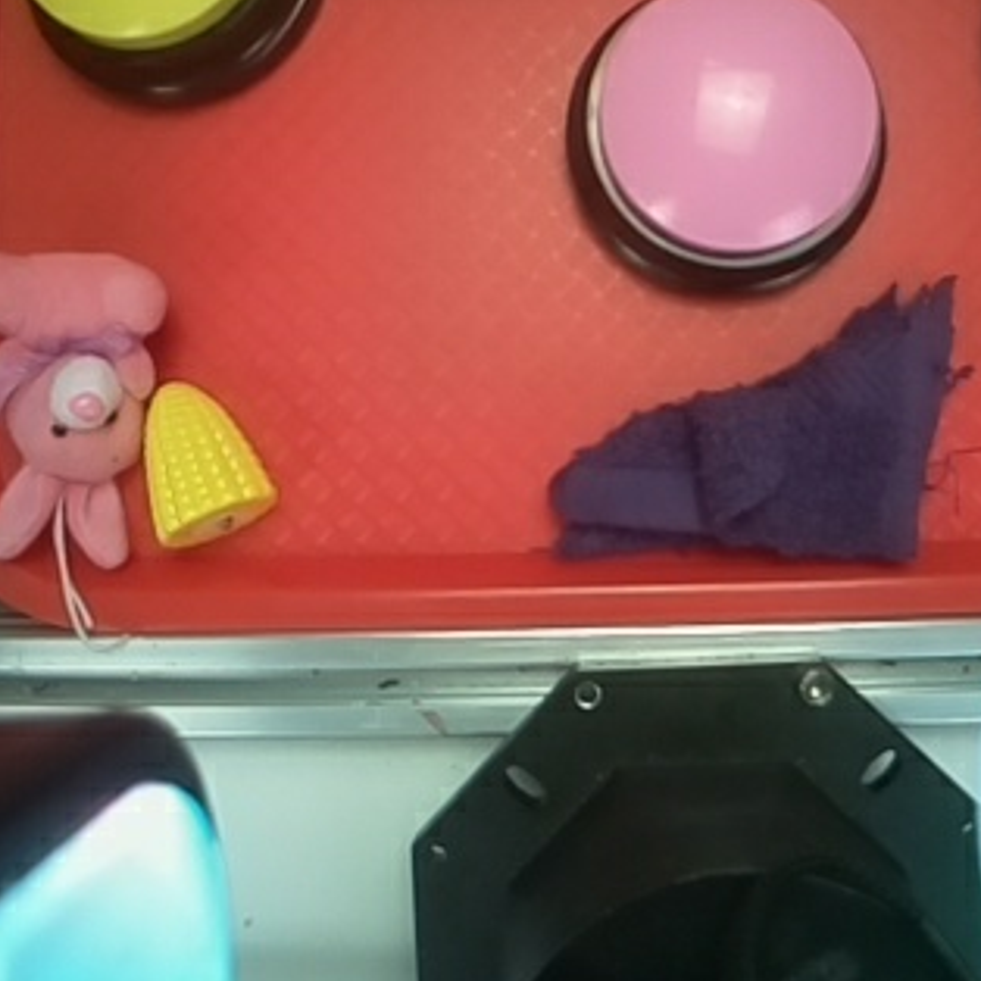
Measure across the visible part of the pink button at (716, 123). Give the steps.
Physical span ≈ 7.6 cm
Opposite edges: (588, 123), (882, 123)
Span in the image = 882 - 588 = 294 px
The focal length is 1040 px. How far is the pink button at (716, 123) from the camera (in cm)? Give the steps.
Depth = focal length × physical span / span in the image = 1040 × 7.6 / 294 = 26.9 cm
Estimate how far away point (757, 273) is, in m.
0.276
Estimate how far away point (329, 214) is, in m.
0.293
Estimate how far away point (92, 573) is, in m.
0.284
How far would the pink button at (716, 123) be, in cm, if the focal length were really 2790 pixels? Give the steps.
Depth = focal length × physical span / span in the image = 2790 × 7.6 / 294 = 72.1 cm
